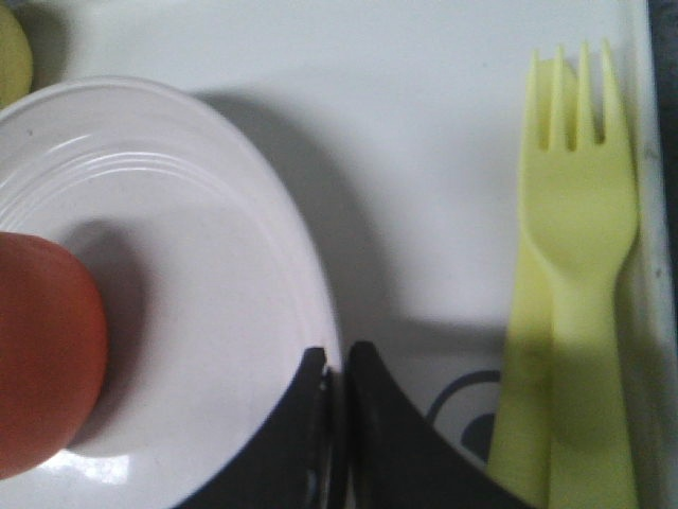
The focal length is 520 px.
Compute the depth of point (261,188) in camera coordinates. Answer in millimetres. 149 millimetres
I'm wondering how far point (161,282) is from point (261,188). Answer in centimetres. 4.5 centimetres
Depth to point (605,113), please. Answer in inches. 4.7 inches
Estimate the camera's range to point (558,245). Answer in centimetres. 11.8 centimetres
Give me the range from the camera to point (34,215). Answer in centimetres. 18.3 centimetres
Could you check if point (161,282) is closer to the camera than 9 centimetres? no
